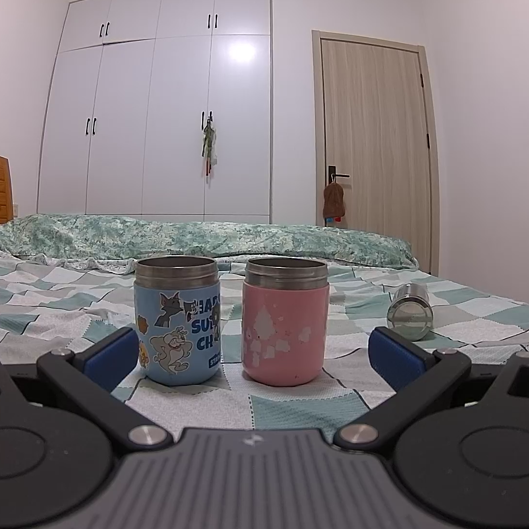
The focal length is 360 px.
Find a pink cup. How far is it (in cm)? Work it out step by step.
Position in the image: (284, 322)
Endpoints: (242, 320), (326, 323)
Size in pixels = sqrt((326 - 242)^2 + (323 - 320)^2) = 84 px
True size: about 7.9 cm
Distance = focal length * true size / size in pixels = 360 * 7.9 / 84 = 33.9 cm
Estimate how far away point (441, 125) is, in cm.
233.0
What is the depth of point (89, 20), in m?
2.312
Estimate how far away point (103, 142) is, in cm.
232.7
